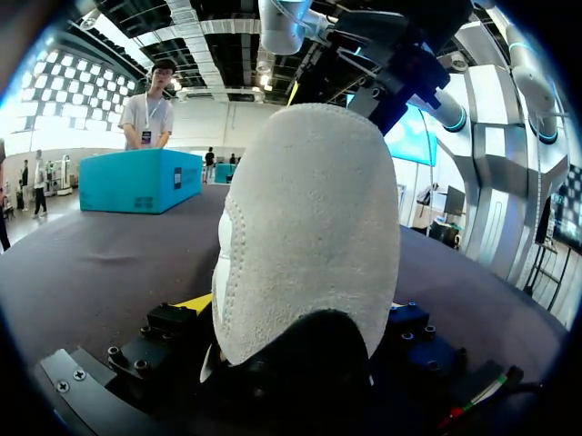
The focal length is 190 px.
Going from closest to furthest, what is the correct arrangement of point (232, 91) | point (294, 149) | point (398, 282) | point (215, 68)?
point (294, 149), point (398, 282), point (215, 68), point (232, 91)

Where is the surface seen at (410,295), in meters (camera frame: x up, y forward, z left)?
(-0.079, 0.168, -0.131)

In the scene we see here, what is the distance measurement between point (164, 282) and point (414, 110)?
2227 mm

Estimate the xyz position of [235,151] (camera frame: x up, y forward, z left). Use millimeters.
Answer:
(2430, 6073, 1818)

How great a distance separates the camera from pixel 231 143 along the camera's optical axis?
19.772 feet

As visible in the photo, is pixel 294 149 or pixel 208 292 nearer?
pixel 294 149

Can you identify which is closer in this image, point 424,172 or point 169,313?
point 169,313

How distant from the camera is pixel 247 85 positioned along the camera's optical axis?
16.686 feet

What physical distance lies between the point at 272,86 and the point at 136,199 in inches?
270.60

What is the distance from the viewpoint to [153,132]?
943 mm

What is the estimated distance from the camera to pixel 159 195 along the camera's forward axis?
1.096ft

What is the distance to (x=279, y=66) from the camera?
4.228 metres

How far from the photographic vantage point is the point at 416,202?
8.763 feet

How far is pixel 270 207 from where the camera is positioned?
0.054 meters

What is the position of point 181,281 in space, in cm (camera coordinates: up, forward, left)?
(-5.6, 15.6, 10.2)

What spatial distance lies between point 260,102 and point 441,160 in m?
6.061

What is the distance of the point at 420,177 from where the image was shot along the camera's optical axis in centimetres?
256.0

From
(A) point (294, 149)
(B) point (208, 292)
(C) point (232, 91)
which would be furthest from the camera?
(C) point (232, 91)

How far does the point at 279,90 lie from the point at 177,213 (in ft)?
23.294

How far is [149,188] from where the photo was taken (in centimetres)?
32.0

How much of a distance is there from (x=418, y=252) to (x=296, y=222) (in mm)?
355

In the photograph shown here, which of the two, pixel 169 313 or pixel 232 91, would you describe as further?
pixel 232 91

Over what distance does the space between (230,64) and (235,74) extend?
0.542m
